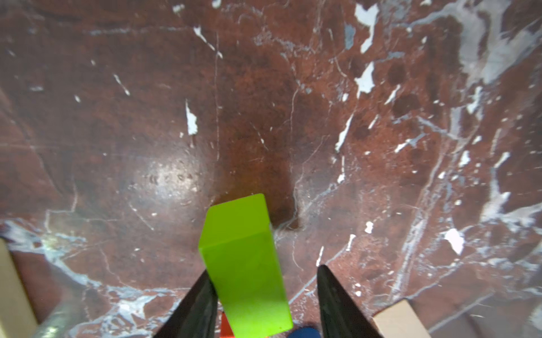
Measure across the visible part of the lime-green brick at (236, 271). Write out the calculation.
Physical size ≈ 2.9 cm
Edges: (210, 277), (278, 262)
Size in pixels = √((278 − 210)² + (277 − 262)²) = 70 px
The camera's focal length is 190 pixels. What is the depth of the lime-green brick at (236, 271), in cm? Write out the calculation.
Distance = focal length × physical size ÷ size in pixels = 190 × 2.9 ÷ 70 = 7.9 cm
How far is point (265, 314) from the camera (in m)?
0.089
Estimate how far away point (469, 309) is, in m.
0.171
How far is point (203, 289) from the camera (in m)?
0.078
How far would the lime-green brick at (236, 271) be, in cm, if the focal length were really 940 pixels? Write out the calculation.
Distance = focal length × physical size ÷ size in pixels = 940 × 2.9 ÷ 70 = 38.9 cm
